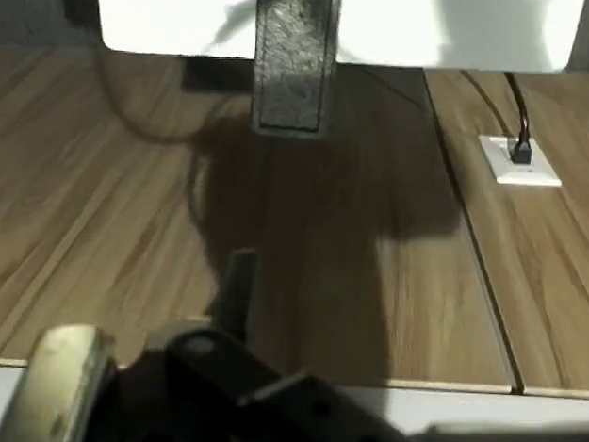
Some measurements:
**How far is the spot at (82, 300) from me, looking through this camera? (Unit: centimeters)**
66.5 centimeters from the camera.

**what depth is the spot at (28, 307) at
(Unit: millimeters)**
About 655 millimeters from the camera.

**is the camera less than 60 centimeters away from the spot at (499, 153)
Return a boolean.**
False

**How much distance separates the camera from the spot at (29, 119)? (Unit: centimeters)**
I'd estimate 104.9 centimeters.

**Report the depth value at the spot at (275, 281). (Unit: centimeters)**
The spot at (275, 281) sits about 69.6 centimeters away.

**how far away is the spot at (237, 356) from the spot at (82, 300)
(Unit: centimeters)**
About 58.7 centimeters apart.

